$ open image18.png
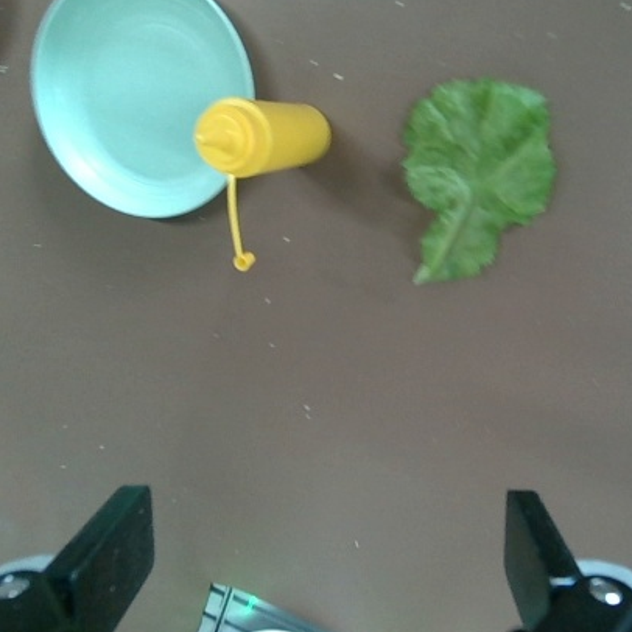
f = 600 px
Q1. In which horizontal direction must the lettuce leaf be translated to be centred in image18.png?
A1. Left

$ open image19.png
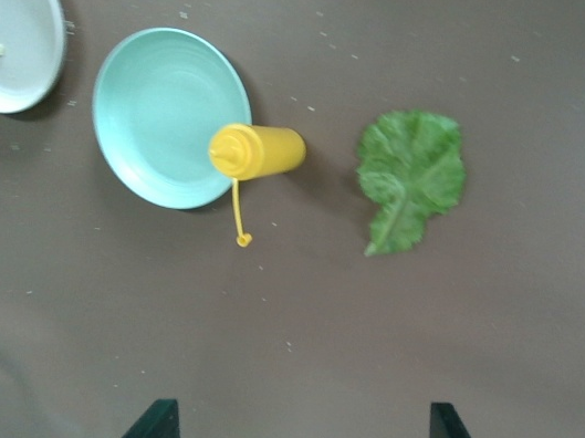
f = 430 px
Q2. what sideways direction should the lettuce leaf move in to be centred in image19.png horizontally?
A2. Left

